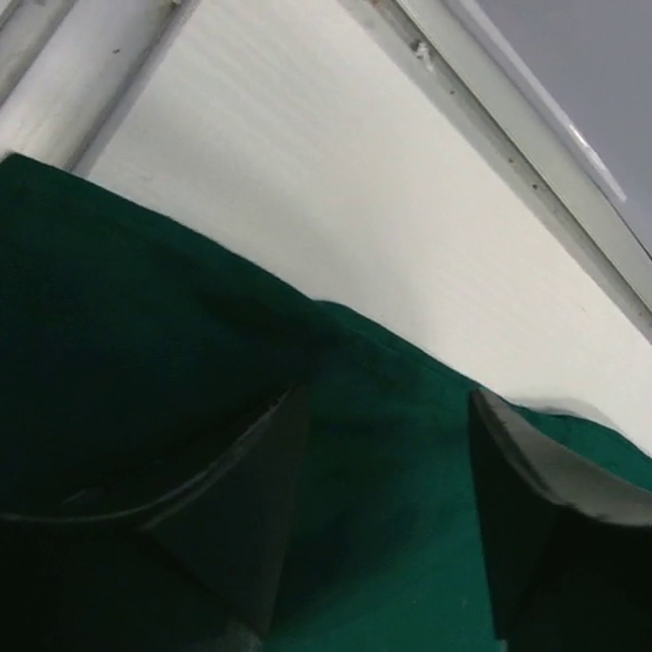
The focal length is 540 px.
Query: Relative to the TCP, is the green cloth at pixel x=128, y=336 off to the right? Yes or no?
Result: No.
Query: What distance is the green cloth from the camera at? Tell me briefly.
Result: Looks like 118 millimeters.
